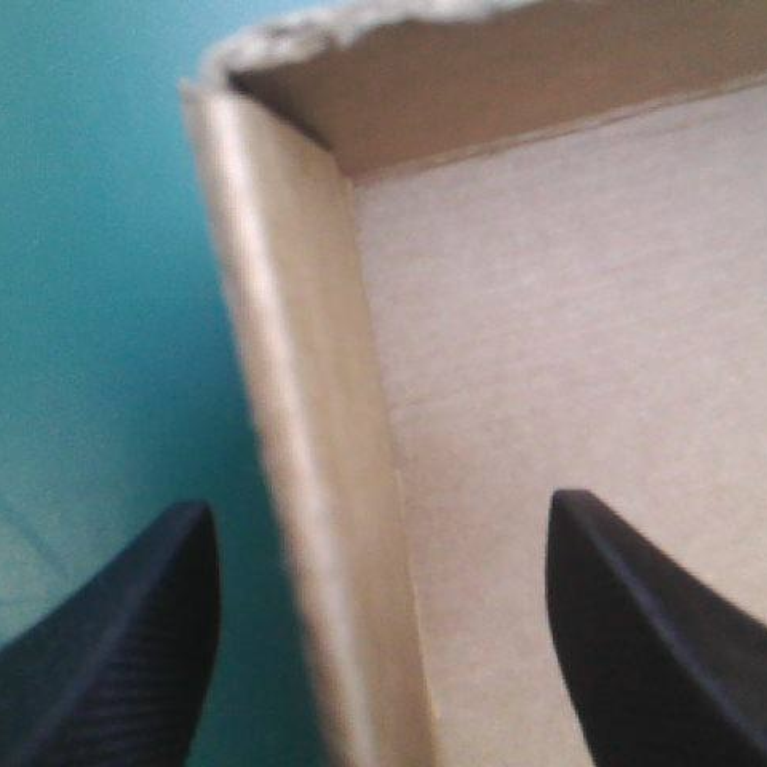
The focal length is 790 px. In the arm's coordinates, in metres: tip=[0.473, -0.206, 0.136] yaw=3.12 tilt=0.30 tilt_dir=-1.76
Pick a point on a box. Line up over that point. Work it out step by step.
Box: at (545, 246)
Spot straight below the gripper: (368, 469)
Gap right in the picture ≈ 0.039 m
Gap up in the picture ≈ 0.048 m
Picture right, in the arm's axes = (cos(yaw), sin(yaw)) = (cos(3.12), sin(3.12)) = (-1.000, 0.022)
Picture up, in the arm's axes = (-sin(yaw), cos(yaw)) = (-0.022, -1.000)
Move = gap right × picture right + gap up × picture up = 0.039 × (-1.000, 0.022) + 0.048 × (-0.022, -1.000) = (-0.040, -0.047) m
Target = tip + move = (0.473, -0.206) + (-0.040, -0.047) = (0.433, -0.253) m
Distance to move = √((-0.040)² + (-0.047)²) = 0.062 m
Lined up before moving (within 0.02 m)? 0.062 ≥ 0.02, so no
